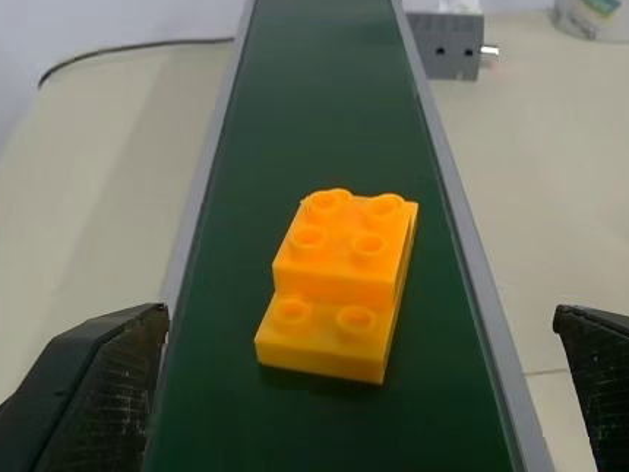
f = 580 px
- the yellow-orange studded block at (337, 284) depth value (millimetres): 129
